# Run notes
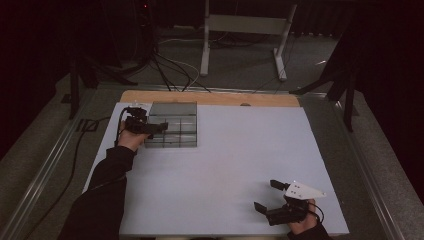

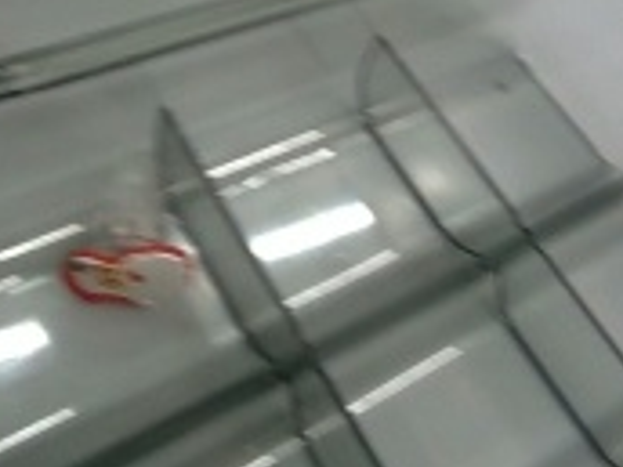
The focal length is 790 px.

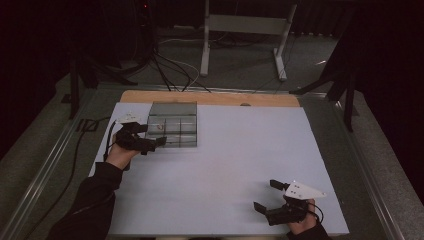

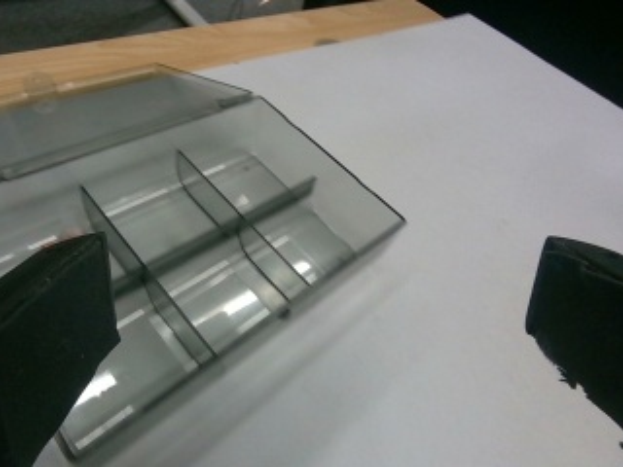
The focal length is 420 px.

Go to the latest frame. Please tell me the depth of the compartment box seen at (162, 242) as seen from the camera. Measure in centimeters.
22.6 cm
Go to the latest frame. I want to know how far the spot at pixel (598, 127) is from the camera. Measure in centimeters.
47.8 cm
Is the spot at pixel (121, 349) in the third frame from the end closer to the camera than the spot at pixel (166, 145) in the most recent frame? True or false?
true
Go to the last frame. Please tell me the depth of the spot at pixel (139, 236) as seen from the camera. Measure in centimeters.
22.5 cm
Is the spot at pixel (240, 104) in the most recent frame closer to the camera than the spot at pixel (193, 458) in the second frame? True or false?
false
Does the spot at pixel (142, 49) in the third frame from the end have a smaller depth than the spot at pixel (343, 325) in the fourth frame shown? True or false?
true
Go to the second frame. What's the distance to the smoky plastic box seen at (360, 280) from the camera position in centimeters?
18.3 cm
